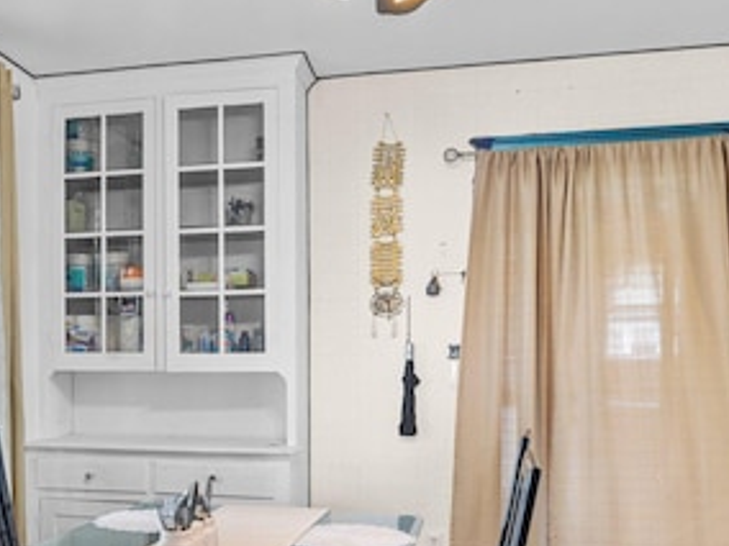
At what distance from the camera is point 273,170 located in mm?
3567

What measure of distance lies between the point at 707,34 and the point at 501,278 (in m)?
1.19

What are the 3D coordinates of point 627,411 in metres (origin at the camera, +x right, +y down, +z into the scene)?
(1.02, 0.56, 3.44)

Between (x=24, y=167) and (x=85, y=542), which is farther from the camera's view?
(x=24, y=167)

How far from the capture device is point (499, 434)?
346 cm

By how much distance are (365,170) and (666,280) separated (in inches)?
51.5

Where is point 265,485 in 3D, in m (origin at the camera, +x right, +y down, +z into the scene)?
(-0.40, 0.86, 3.32)

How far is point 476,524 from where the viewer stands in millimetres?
3460

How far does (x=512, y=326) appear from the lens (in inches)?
139

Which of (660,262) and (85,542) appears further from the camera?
(660,262)

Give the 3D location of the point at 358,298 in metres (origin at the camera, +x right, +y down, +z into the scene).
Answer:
(-0.04, 0.12, 3.77)

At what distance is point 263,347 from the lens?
3.53m

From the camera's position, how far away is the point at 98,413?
3868 mm

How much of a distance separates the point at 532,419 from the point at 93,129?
227 cm

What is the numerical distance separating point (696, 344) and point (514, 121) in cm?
117

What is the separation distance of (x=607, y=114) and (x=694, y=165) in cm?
41

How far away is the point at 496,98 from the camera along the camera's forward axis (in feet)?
12.5

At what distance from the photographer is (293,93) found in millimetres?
3614

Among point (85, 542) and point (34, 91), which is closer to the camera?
point (85, 542)

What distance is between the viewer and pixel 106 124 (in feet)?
12.2

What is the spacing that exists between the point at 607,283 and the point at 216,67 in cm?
183
